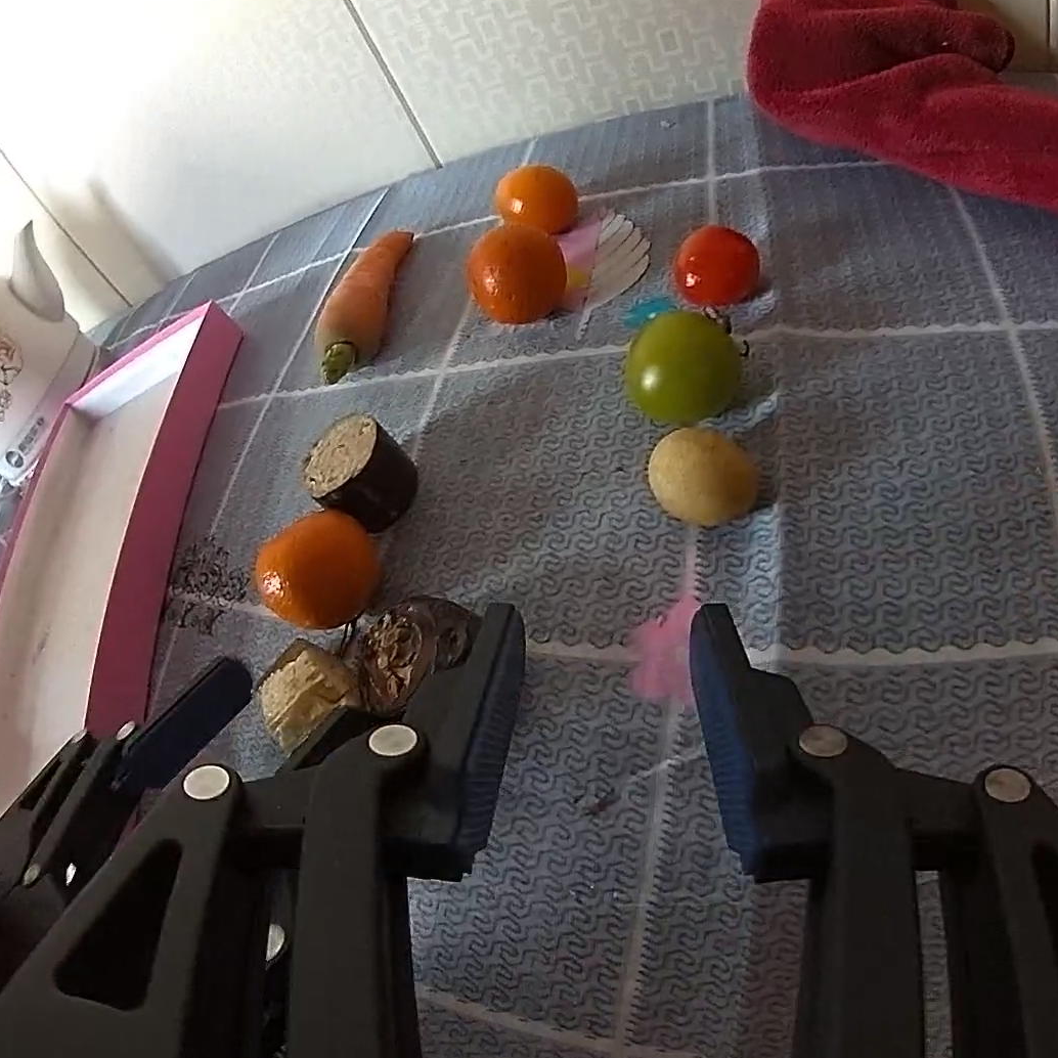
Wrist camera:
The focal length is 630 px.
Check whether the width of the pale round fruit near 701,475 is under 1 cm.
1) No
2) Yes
1)
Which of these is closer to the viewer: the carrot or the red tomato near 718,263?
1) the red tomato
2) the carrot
1)
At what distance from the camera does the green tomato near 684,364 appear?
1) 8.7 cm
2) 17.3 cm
2)
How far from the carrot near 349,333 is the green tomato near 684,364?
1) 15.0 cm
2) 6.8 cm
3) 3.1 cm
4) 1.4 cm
1)
